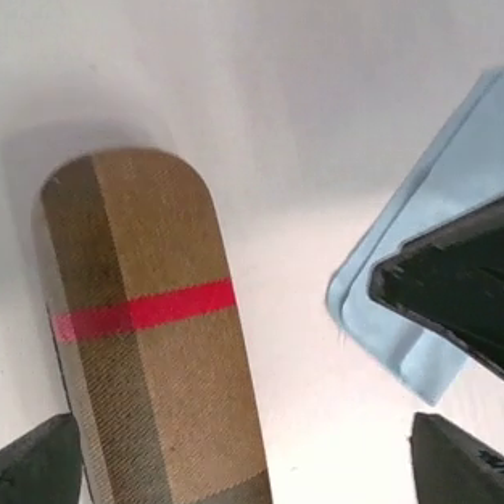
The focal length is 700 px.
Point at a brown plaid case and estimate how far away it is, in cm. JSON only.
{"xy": [137, 272], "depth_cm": 21.6}
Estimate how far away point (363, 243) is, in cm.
28.0
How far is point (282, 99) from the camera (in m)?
0.264
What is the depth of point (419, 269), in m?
0.199
